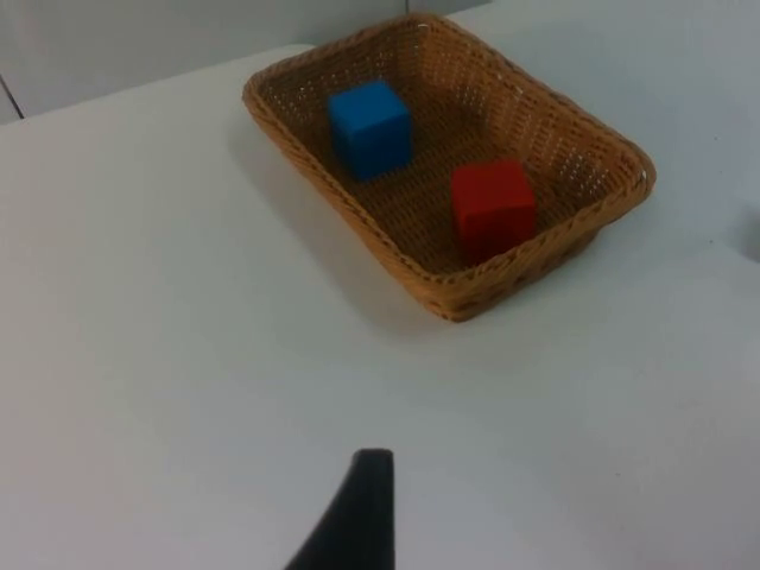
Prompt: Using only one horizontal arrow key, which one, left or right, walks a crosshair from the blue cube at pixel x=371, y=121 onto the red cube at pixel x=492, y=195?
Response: right

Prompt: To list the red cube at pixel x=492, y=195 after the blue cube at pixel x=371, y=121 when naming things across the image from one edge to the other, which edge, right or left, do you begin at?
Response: left

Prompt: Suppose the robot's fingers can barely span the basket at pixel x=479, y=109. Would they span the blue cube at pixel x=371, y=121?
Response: yes

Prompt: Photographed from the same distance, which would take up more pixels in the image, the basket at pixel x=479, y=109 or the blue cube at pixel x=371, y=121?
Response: the basket

